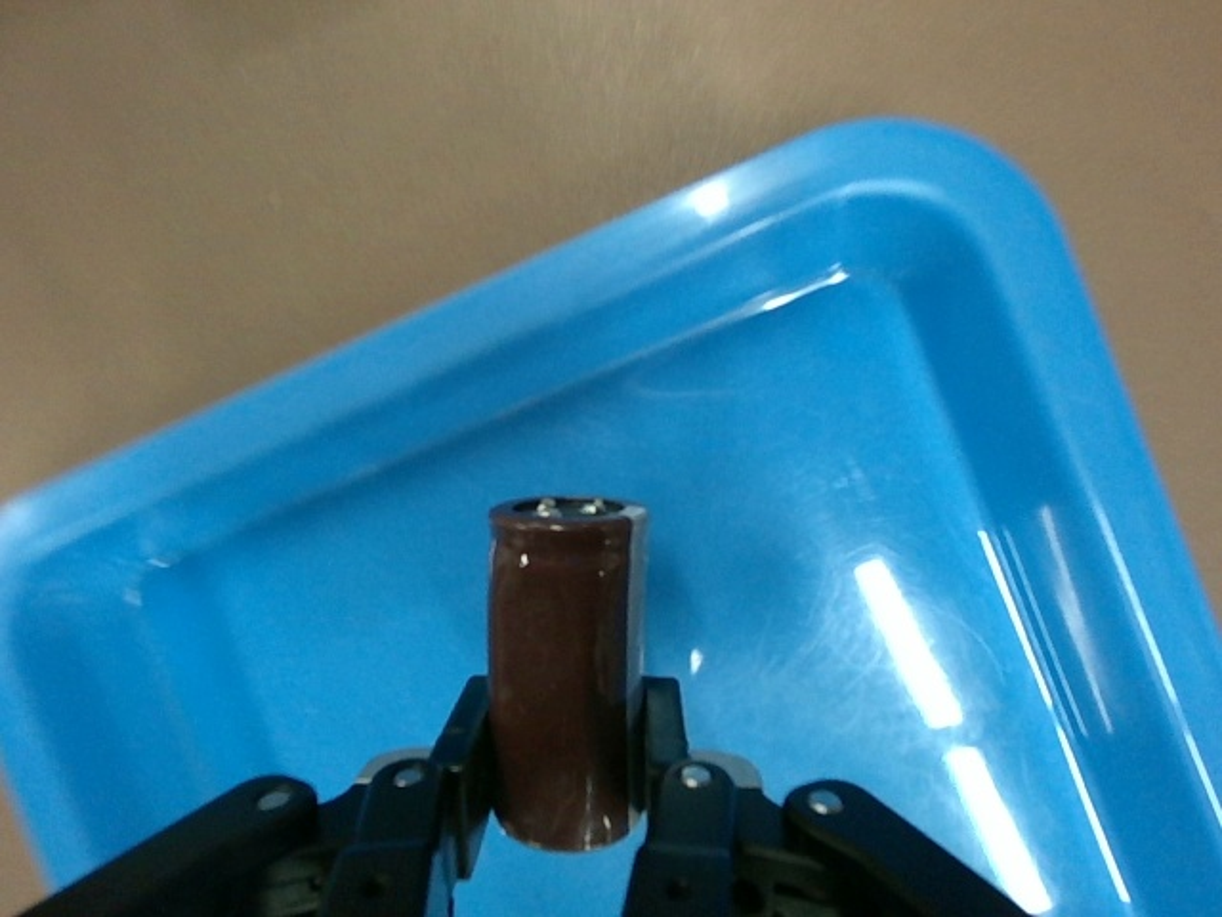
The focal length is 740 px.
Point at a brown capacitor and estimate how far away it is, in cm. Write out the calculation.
Location: (566, 591)
Endpoints: (561, 849), (569, 499)
Span in pixels = √((569 - 561)² + (849 - 499)²) = 350 px
Real span ≈ 6.1 cm
Depth = focal length · real span / span in pixels = 740 · 6.1 / 350 = 12.9 cm
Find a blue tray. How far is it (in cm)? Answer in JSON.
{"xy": [829, 354], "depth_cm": 17.2}
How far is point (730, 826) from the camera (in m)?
0.104
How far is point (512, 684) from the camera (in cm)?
12.9
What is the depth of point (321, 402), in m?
0.160
